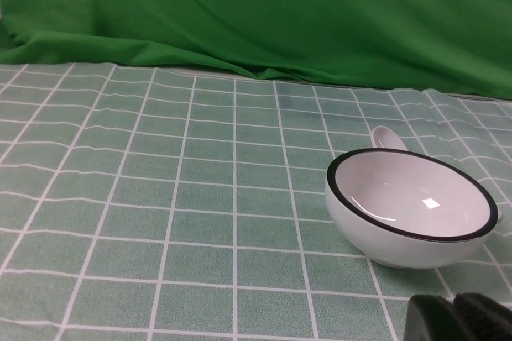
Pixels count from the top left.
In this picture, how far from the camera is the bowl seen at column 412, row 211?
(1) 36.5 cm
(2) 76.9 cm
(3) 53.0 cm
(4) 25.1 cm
(1) 36.5 cm
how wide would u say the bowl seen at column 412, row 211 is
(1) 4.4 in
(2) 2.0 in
(1) 4.4 in
